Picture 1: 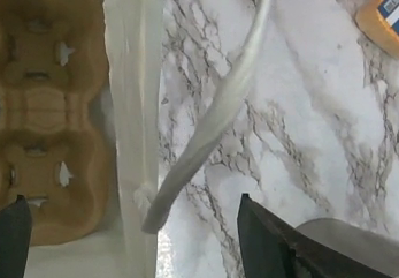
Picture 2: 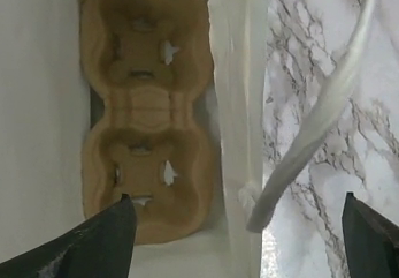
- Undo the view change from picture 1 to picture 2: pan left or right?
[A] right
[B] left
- [A] right
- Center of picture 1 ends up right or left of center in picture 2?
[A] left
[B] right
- [B] right
